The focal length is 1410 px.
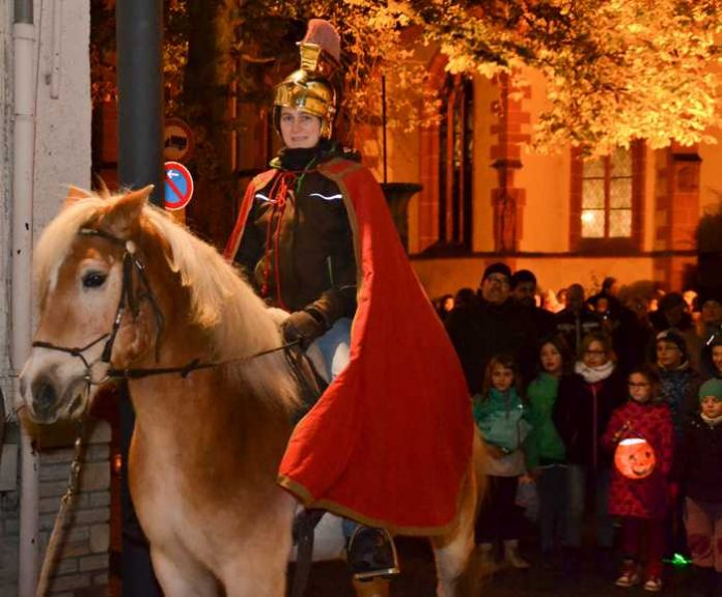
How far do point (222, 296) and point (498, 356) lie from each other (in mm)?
5367

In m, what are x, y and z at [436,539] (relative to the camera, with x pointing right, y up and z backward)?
(0.35, -1.13, -6.59)

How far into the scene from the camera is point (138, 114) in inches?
253

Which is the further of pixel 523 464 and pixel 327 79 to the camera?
pixel 523 464

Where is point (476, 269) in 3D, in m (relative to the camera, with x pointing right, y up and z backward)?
(2.40, 0.59, -29.27)

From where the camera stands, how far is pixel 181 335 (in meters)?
5.33

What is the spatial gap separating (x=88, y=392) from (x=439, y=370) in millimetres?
1685

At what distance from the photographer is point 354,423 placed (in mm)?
5496

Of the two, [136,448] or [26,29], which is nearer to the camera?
[136,448]

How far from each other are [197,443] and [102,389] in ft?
1.35

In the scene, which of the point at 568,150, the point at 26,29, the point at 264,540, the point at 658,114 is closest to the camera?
the point at 264,540

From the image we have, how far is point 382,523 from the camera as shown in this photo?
5.62 meters

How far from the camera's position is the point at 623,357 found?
14172 mm

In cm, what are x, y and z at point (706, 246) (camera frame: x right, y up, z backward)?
(723, 110, -2944)

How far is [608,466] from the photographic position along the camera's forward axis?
1061 cm

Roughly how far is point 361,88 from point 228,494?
16.2 m

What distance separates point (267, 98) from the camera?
18.3m

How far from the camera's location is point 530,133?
2895 cm

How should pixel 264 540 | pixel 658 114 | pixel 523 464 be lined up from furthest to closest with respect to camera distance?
pixel 658 114 > pixel 523 464 > pixel 264 540

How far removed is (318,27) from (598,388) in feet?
16.5

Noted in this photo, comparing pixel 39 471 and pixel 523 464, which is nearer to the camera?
pixel 39 471

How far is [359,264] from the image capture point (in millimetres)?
5801

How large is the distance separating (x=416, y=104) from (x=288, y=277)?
22876 mm
